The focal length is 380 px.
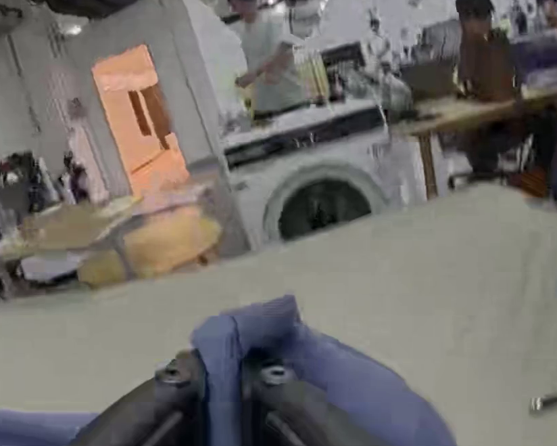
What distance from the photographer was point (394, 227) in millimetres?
997

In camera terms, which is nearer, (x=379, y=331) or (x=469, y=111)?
(x=379, y=331)

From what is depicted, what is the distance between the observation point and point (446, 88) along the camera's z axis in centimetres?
150.1

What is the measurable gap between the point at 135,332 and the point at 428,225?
2.461ft

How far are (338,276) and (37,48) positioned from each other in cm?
638.7

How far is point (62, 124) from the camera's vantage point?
5.343 meters

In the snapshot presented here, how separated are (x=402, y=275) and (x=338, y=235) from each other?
12.43 inches

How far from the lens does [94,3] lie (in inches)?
185.66

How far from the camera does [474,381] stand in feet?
1.488

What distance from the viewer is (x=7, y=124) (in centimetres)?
480.2

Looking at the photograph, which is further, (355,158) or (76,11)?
(76,11)

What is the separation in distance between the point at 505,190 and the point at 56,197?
342.2cm

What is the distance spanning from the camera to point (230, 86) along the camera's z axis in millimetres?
6733

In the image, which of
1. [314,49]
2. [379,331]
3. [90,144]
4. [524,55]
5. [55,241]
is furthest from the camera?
[314,49]

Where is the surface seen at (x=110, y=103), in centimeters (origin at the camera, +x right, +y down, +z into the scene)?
(-283.1, -201.3, 587.4)

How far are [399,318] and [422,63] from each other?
4.126ft

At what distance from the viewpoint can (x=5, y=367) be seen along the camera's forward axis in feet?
2.409

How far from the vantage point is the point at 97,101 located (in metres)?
5.772

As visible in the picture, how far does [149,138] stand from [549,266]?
6363 mm

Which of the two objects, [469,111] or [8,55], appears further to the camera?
[8,55]

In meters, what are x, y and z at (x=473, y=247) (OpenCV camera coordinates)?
(0.419, 0.058, 0.766)

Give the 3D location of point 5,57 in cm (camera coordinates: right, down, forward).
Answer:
(-444.7, -268.8, 482.4)

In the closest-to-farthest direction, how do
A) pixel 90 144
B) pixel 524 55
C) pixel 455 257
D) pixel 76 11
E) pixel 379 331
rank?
1. pixel 379 331
2. pixel 455 257
3. pixel 524 55
4. pixel 76 11
5. pixel 90 144
